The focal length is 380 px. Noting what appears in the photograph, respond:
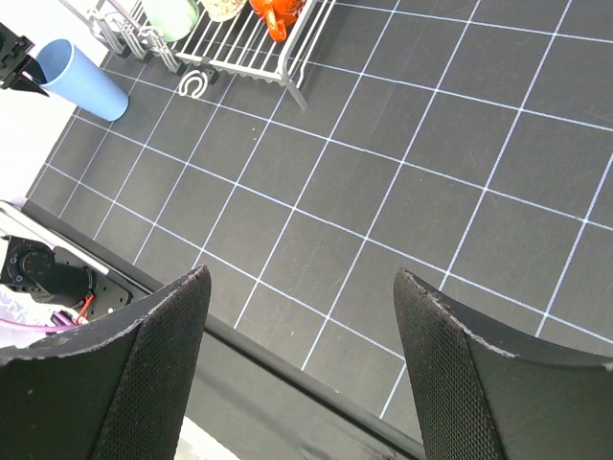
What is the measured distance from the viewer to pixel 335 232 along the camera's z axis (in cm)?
48.4

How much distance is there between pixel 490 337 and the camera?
0.08 metres

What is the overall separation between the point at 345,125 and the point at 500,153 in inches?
7.91

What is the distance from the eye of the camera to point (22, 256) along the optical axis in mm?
474

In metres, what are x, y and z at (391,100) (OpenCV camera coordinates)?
(0.113, -0.175, 0.506)

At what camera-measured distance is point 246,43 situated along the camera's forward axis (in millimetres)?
578

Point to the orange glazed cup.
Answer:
(276, 12)

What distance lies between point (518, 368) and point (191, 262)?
1.728 ft

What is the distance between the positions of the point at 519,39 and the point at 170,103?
53.4 cm

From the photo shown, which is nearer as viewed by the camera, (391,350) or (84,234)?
(391,350)

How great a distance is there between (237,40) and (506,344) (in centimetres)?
61.5

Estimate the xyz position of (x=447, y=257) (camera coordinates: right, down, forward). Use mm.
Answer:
(161, 32, 431)

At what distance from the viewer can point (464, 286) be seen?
16.42 inches

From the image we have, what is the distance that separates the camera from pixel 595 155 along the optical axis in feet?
1.33

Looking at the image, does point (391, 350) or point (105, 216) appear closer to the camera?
point (391, 350)

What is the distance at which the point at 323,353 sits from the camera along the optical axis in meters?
0.45

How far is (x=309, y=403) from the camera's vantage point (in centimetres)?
43.8

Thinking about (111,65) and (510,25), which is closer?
(510,25)
